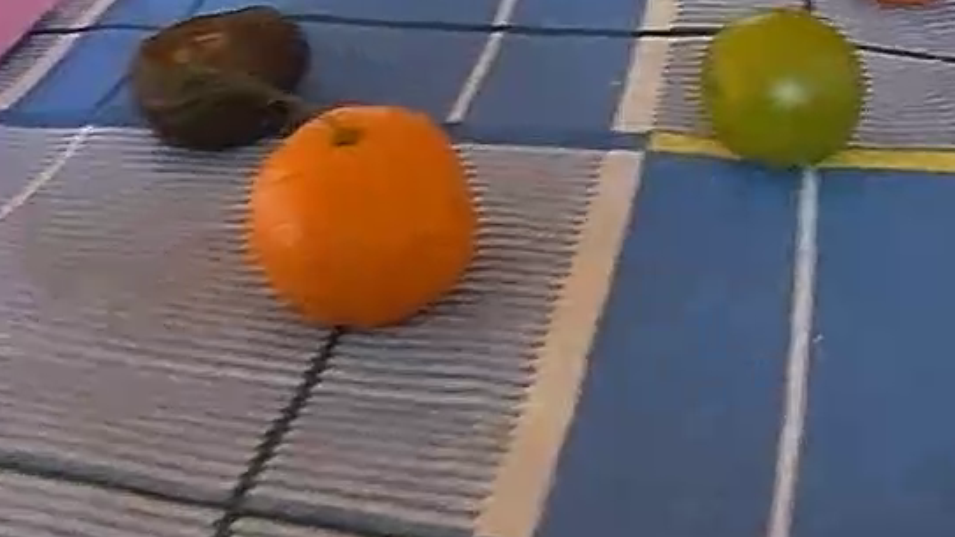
(1) Based on the image, is the green fruit seen at <778, 73> less than 10 millimetres across? (yes/no)
Solution: no
(2) Compared with the green fruit seen at <778, 73>, is the small orange seen at <357, 208> down or up in the picture?
Solution: down
(3) The green fruit seen at <778, 73> is the target. Which way does the small orange seen at <357, 208> have to move in the image to reach it, right or left?
Solution: right
